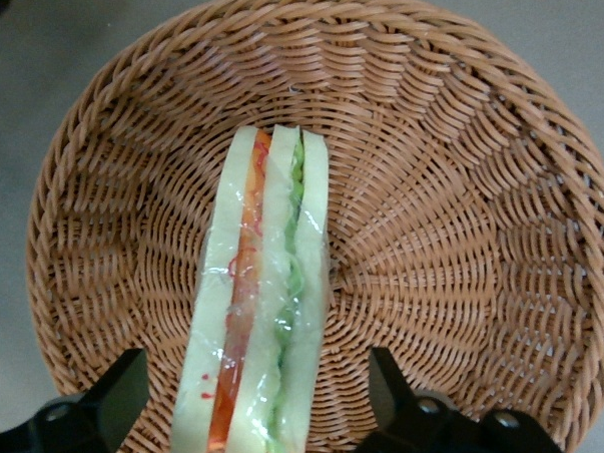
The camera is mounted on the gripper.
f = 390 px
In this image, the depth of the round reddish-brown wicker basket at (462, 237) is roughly 0.210m.
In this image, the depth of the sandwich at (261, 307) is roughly 0.143m.
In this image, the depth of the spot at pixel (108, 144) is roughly 0.200m.
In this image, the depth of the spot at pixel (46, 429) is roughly 0.097m.
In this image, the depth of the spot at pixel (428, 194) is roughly 0.209m.
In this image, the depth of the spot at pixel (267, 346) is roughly 0.136m.
